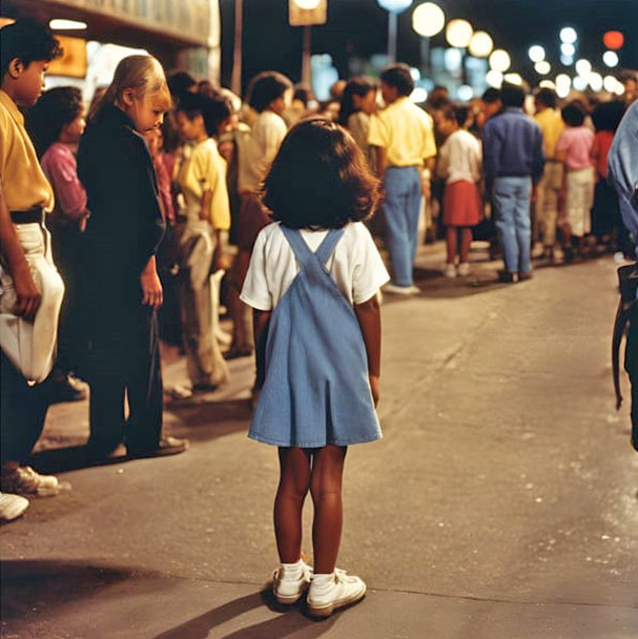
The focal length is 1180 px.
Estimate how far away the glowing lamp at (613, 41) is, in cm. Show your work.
Edge pixels: (602, 40), (624, 40)
Real size ~ 30.6 cm
Apparent size = 624 - 602 = 22 px
Depth = focal length * real size / apparent size = 1180 * 30.6 / 22 = 1641.3 cm
